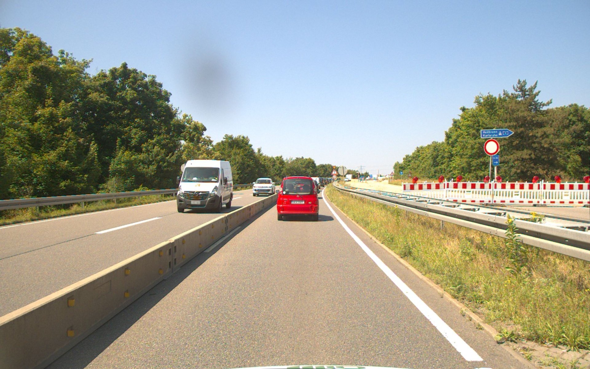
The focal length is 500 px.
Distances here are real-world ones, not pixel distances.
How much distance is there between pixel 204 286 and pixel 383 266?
333 centimetres

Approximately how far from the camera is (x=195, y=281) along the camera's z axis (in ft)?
24.8

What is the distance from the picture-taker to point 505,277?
6563 mm

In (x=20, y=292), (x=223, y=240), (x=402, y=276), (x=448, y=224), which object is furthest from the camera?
(x=223, y=240)

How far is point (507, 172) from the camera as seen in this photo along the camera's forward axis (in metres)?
57.2

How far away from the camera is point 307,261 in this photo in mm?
9537

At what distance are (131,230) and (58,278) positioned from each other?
7.19 metres

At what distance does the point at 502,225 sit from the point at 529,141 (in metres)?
53.1

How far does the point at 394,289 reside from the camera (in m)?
7.10

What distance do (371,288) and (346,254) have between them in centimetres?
342

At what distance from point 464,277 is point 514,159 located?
5484cm

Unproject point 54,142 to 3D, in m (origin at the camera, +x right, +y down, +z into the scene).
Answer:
(-15.52, -2.35, 31.34)

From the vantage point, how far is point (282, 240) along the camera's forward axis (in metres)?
12.9

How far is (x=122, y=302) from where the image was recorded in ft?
18.5

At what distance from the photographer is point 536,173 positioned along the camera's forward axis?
188 ft

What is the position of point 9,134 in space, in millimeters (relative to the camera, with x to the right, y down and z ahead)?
(-16833, -2607, 28712)

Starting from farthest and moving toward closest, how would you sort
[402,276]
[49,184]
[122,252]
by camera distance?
[49,184] > [122,252] > [402,276]

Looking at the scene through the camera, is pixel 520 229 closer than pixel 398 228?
Yes

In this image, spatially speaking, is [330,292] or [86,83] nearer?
[330,292]

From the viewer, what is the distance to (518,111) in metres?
54.8

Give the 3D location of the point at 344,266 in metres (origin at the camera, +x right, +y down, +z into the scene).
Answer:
(0.80, 1.45, 8.93)

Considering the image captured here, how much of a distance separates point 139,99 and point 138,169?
24.6ft

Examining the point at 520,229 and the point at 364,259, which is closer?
the point at 520,229
